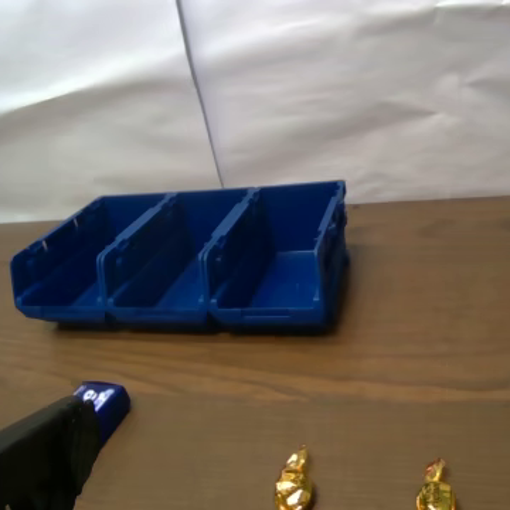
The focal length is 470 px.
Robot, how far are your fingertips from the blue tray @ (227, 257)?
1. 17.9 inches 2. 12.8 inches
2
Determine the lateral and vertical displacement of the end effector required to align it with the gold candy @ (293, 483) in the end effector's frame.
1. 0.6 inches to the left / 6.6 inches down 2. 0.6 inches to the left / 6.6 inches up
1
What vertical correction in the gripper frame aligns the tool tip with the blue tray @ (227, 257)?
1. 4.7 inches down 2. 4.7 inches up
1
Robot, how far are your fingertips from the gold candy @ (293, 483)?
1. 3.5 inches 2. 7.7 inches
2
